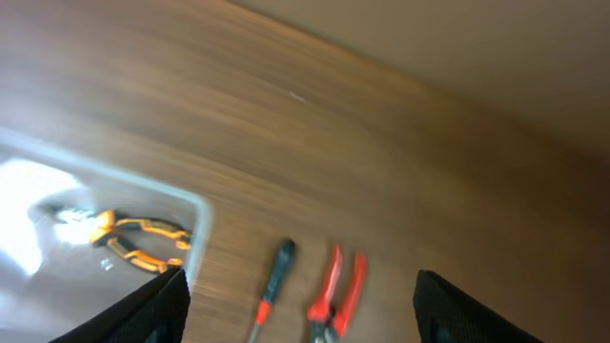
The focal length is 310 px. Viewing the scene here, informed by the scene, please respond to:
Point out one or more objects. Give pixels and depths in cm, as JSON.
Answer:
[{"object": "container", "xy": [185, 205], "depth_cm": 36.9}, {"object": "table", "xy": [400, 152], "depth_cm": 45.9}]

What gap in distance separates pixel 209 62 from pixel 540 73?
0.444 m

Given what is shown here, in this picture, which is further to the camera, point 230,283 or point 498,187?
point 498,187

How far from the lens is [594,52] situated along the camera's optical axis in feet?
1.172

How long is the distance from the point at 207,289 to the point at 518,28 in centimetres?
47.2

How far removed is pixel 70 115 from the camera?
0.360 meters

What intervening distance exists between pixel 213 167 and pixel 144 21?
219 mm

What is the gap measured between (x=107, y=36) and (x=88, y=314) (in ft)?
1.087

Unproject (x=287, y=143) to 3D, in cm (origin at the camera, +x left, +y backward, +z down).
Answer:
(2.0, -41.9, -3.6)

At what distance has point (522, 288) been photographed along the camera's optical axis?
0.458 meters

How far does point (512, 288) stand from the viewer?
17.84 inches

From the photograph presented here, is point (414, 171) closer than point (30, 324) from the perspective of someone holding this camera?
No

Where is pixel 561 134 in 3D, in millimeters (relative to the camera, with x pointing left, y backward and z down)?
(-434, -512, -59)

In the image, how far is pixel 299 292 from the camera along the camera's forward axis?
1.242 ft

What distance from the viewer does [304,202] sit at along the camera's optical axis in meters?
0.406

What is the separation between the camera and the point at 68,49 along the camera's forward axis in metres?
0.377

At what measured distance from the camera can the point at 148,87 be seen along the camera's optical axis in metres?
0.390

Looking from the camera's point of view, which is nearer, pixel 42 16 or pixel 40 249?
pixel 40 249
